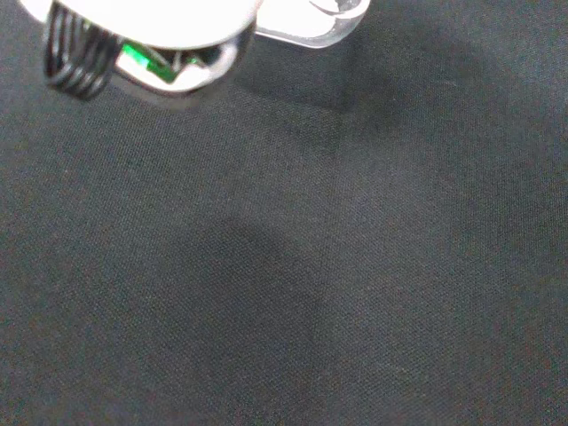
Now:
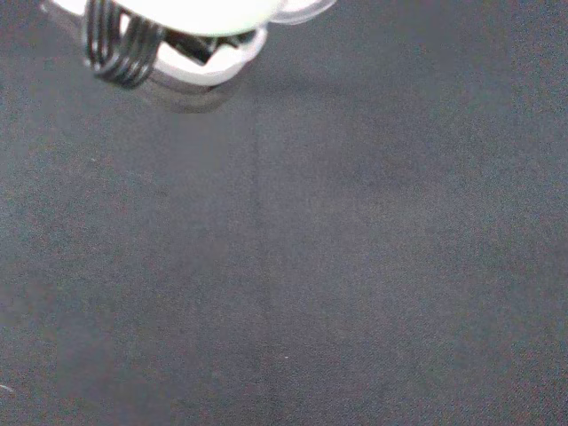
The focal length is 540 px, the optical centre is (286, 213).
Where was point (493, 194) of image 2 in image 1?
out of view
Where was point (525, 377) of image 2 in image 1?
out of view
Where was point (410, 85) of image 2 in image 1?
out of view
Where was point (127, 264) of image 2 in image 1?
[111, 207]
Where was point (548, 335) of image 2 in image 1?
out of view
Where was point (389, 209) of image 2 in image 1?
[536, 212]
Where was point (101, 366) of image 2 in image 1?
[30, 372]
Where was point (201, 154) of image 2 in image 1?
[264, 56]
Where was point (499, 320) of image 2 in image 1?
out of view
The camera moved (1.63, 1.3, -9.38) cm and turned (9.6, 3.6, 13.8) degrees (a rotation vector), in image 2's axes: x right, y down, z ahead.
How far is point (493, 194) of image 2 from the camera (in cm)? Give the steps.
Same point in image 1: out of view, so can't triangulate
Depth by eye ≈ 27.4 cm
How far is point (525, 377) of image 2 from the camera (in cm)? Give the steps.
Same point in image 1: out of view, so can't triangulate
Depth by eye ≈ 22.1 cm
